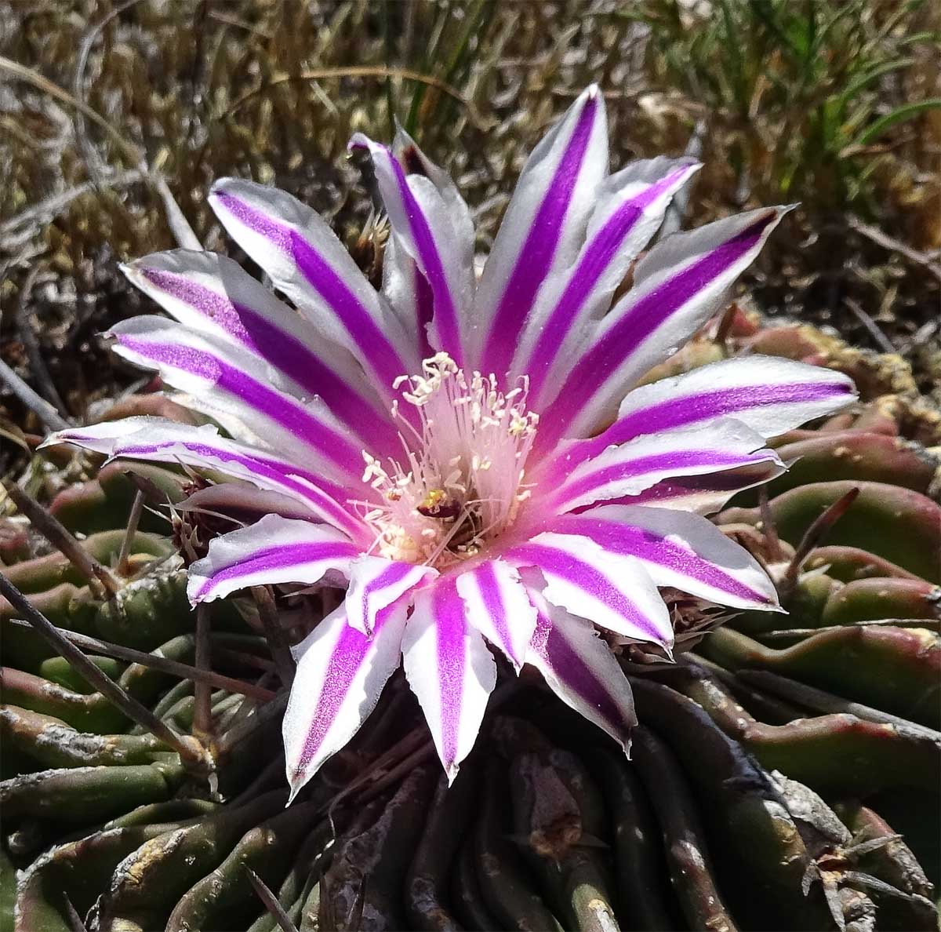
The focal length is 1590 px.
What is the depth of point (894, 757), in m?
0.070
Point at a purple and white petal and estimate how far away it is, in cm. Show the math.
Location: (218, 460)
Edge pixels: (55, 434), (362, 522)
Size in the image = sqrt((362 - 55)**2 + (522 - 434)**2) = 319 px
True size ~ 1.4 cm
Distance from the camera = focal length * true size / size in the image = 1590 * 1.4 / 319 = 7.0 cm
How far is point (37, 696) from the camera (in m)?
0.074
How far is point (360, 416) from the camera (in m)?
0.077
